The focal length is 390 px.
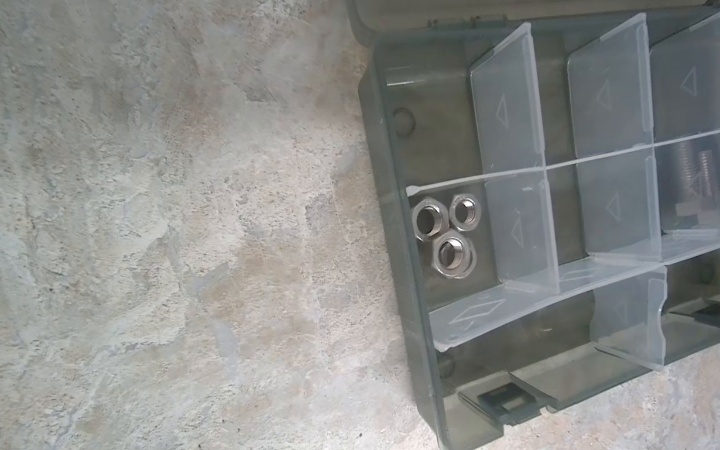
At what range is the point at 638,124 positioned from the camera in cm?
21.7

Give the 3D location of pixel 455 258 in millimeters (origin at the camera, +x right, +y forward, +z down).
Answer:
(57, 229, 20)

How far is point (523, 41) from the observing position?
0.198m

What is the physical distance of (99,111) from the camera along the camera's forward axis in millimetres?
203

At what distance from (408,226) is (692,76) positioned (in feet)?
0.719

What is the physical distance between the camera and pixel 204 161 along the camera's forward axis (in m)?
0.214

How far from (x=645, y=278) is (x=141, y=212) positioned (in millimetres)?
282

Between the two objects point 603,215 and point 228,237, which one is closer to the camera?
point 228,237

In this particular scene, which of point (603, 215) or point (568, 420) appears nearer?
point (603, 215)

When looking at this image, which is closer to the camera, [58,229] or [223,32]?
[58,229]

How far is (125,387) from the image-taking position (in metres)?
0.200

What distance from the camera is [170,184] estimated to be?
209 mm

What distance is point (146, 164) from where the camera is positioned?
0.680 feet

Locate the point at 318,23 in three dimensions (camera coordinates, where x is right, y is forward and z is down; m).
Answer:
(-0.022, 0.231, -0.100)

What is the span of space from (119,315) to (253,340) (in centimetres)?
6.5

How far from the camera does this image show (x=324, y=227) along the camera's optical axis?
228 millimetres

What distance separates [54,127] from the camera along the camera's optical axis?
0.198 metres

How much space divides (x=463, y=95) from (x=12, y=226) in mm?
241

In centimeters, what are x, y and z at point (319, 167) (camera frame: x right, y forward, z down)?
(-2.2, 22.9, -2.8)

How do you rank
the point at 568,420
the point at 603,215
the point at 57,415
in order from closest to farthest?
the point at 57,415 → the point at 603,215 → the point at 568,420

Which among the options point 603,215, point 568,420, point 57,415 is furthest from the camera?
point 568,420

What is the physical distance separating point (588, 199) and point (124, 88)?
276 millimetres

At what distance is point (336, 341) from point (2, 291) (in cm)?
15.8
